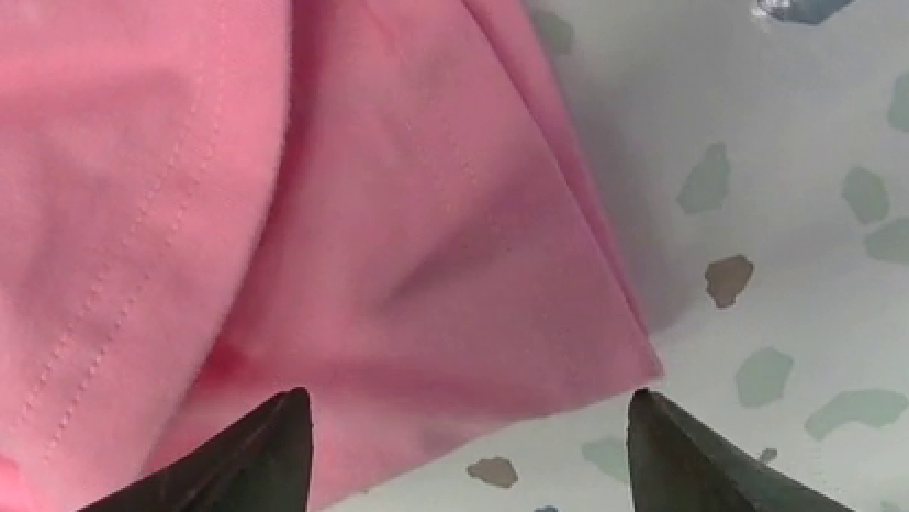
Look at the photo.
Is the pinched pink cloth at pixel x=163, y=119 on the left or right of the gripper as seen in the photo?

Left.

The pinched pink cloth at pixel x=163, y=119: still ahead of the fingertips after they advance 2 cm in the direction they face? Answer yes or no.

Yes.

